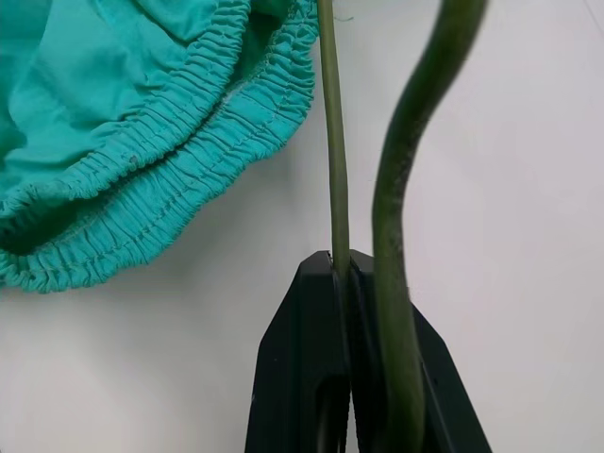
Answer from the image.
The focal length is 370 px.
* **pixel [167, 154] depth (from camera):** 9.7 cm
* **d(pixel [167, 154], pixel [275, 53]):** 4.0 cm
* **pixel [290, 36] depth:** 9.9 cm
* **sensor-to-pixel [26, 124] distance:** 10.0 cm
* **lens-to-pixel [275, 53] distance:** 10.0 cm
